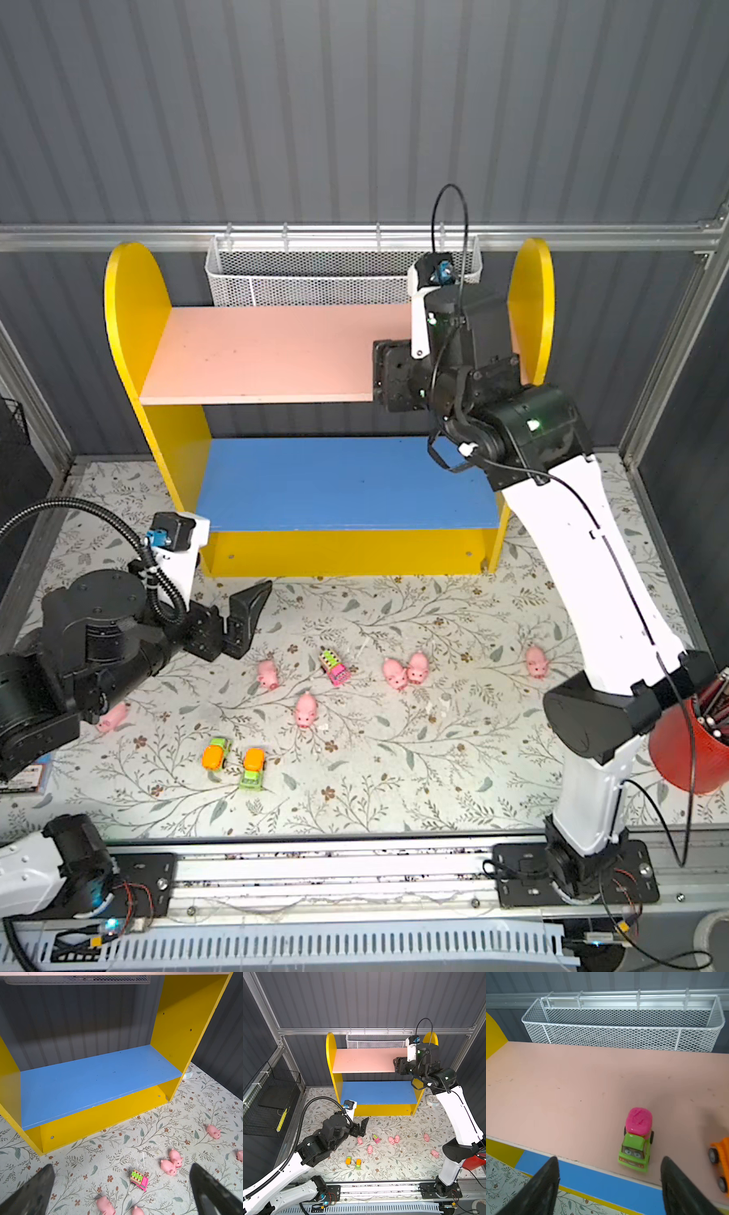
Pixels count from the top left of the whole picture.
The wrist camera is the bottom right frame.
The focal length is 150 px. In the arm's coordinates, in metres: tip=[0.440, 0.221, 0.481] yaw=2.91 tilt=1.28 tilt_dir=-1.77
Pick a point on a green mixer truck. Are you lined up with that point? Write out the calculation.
Green mixer truck: at (636, 1145)
Where the gripper would land if lowered vertically: (616, 1190)
Offset right in the picture ≈ 0.022 m
Offset up in the picture ≈ 0.026 m
Picture right, in the arm's axes = (cos(yaw), sin(yaw)) = (cos(2.91), sin(2.91)) = (-0.973, 0.230)
Picture up, in the arm's axes = (-sin(yaw), cos(yaw)) = (-0.230, -0.973)
Move = offset right × picture right + offset up × picture up = 0.022 × (-0.973, 0.230) + 0.026 × (-0.230, -0.973) = (-0.027, -0.020) m
Target = tip + move = (0.440, 0.221) + (-0.027, -0.020) = (0.413, 0.201) m
Length of the move = √((-0.027)² + (-0.020)²) = 0.034 m
Lined up (within 0.02 m)? 0.034 ≥ 0.02, so no
